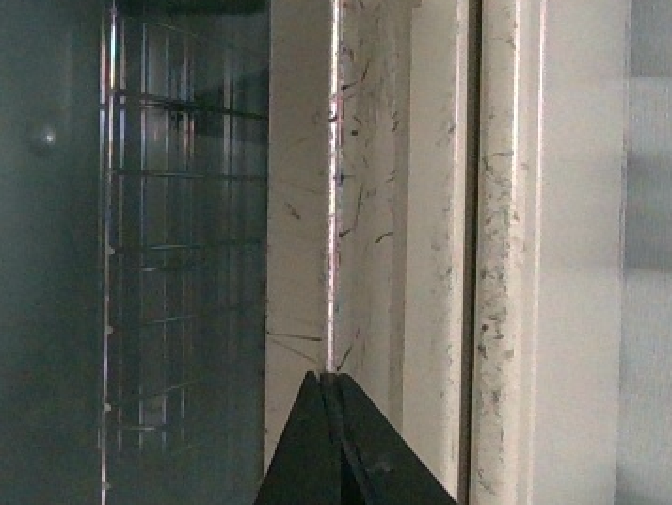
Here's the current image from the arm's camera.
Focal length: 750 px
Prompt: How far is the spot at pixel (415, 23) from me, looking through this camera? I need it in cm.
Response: 11.2 cm.

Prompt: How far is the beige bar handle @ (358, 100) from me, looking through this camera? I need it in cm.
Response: 9.9 cm.

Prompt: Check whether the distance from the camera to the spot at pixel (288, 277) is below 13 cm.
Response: Yes.

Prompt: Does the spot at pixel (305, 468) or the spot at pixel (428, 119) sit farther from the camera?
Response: The spot at pixel (428, 119).

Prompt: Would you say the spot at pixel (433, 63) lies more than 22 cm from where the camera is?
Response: No.

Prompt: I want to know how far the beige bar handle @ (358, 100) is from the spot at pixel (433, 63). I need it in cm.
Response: 1.9 cm.

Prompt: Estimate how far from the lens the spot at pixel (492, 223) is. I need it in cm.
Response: 11.6 cm.

